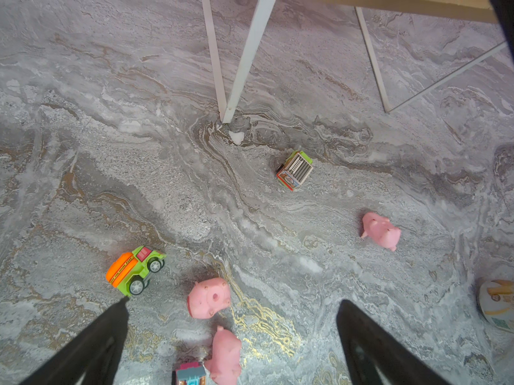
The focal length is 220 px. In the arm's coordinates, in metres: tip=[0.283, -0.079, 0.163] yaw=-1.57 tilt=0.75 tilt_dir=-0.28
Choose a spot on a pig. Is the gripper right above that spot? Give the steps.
Pig: pixel (383, 233)
Spot straight below the gripper: (198, 272)
Offset right in the picture: about 0.223 m
Offset up in the picture: about 0.040 m
Picture right, in the arm's axes = (cos(yaw), sin(yaw)) = (cos(-1.57), sin(-1.57)) = (0.001, -1.000)
Picture up, in the arm's axes = (-sin(yaw), cos(yaw)) = (1.000, 0.001)
Move = offset right * picture right + offset up * picture up = 0.223 * (0.001, -1.000) + 0.040 * (1.000, 0.001) = (0.040, -0.223) m
Target = tip + move = (0.283, -0.079) + (0.040, -0.223) = (0.323, -0.302) m
Distance to move = sqrt(0.040^2 + (-0.223)^2) = 0.227 m
Lined up (within 0.02 m)? 0.227 >= 0.02, so no
